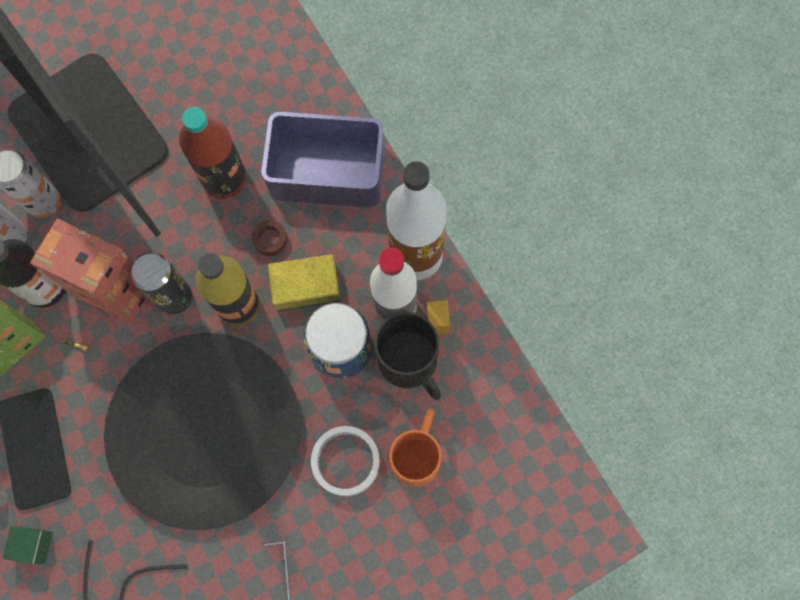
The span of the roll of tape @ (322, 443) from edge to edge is 0.1 metres.
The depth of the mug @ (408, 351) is 1.3 metres.
